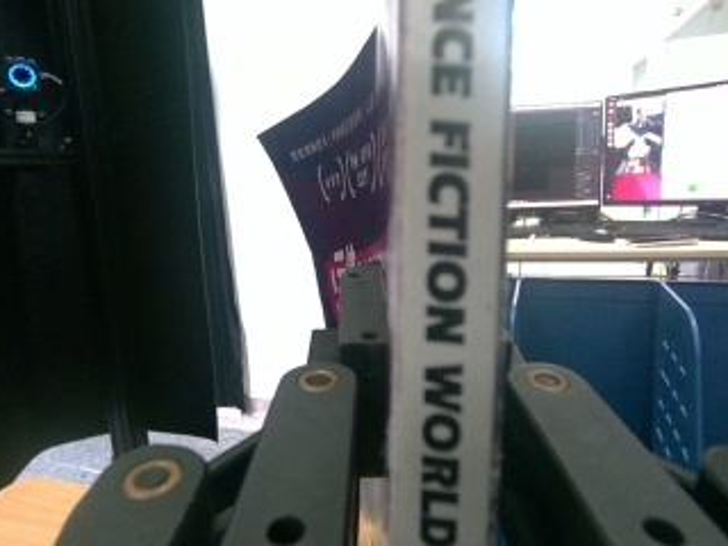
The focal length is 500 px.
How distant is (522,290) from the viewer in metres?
0.319

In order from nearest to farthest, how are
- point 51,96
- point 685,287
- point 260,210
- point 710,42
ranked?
point 685,287, point 51,96, point 260,210, point 710,42

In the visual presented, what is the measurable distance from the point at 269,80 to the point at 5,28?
90.0 cm

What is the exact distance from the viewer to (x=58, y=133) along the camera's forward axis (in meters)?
1.360

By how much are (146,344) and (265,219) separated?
704 mm

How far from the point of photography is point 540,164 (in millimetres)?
1748

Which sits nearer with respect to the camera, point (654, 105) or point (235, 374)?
point (654, 105)

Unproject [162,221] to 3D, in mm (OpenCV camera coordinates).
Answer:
(-600, -152, 1466)

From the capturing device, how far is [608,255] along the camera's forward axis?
1.354 metres

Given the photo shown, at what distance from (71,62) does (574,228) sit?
1602 millimetres

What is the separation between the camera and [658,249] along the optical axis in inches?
52.58

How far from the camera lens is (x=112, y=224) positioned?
1.467 m

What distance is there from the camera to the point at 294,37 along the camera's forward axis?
1939 mm

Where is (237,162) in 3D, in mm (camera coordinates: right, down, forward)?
(-521, -455, 2034)

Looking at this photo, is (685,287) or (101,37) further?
(101,37)

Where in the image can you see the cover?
(344, 192)

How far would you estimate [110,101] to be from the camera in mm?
1424

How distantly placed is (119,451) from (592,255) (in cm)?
154.0
